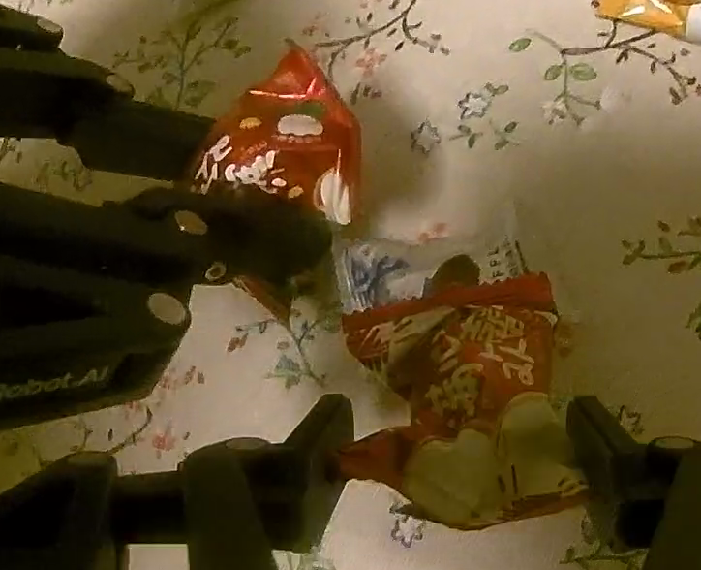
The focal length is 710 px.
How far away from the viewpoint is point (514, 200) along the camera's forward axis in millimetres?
203

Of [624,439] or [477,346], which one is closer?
[624,439]

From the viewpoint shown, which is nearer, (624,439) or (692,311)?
(624,439)

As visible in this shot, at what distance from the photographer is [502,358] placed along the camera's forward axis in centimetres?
12.5

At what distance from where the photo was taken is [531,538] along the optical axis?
7.12 inches

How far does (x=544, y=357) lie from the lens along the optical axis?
0.129 meters

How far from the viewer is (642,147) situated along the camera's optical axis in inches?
7.79

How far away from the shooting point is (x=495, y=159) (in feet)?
0.679

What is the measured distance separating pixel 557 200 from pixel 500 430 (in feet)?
0.338

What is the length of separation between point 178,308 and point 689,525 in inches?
3.27

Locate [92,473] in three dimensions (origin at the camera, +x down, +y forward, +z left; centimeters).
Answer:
(2.5, 8.8, 3.4)

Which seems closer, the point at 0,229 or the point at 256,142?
the point at 0,229

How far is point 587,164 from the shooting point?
20.0cm

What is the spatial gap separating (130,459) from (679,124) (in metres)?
0.198

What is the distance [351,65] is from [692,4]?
0.369 feet

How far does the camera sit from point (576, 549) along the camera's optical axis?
177 mm

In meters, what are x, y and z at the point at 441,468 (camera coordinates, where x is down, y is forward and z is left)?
(0.030, 0.115, -0.014)
